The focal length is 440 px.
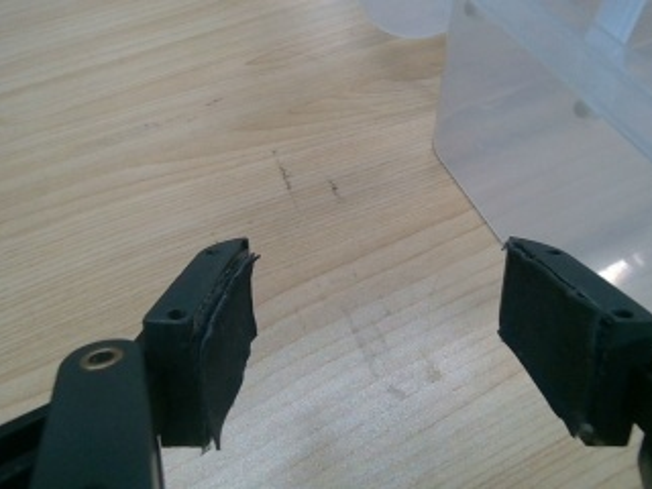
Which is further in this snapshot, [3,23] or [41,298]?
[3,23]

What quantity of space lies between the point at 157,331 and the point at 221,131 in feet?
0.65

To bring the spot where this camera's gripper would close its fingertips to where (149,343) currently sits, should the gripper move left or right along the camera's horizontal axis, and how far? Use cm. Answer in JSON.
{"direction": "left", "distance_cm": 4.0}

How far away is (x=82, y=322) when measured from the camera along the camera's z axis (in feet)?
0.63

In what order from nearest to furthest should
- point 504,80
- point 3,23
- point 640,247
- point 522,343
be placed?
1. point 522,343
2. point 640,247
3. point 504,80
4. point 3,23

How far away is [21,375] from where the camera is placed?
0.18 metres

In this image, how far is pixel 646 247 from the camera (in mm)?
128

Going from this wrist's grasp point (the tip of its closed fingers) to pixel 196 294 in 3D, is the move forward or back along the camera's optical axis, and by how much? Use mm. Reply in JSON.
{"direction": "back", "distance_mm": 35}

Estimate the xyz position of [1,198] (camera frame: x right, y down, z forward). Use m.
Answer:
(-0.170, -0.024, 0.232)

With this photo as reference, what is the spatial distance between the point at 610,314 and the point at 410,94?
21.2 cm

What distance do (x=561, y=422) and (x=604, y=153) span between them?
0.10 m

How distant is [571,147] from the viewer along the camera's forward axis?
0.14 metres

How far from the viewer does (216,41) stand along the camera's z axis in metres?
0.29

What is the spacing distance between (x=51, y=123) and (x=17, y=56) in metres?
0.08

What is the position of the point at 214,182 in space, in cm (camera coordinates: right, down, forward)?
(-5.7, -3.2, 22.9)

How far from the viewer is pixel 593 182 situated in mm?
137

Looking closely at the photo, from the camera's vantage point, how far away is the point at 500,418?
0.527 ft

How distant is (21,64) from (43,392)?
0.23 meters

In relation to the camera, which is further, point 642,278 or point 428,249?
point 428,249

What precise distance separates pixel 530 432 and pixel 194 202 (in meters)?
0.18

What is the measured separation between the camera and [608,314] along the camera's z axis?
68 mm

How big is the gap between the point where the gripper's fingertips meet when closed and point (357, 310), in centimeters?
7.8

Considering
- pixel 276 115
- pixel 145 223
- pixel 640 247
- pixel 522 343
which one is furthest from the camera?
pixel 276 115

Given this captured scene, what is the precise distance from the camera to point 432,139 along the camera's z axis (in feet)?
0.75

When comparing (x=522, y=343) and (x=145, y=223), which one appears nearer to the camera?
(x=522, y=343)

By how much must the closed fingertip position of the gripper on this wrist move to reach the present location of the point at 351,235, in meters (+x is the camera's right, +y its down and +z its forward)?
(0.000, -0.011, 0.095)

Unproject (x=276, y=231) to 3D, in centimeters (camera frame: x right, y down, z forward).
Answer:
(-2.4, -0.6, 21.1)
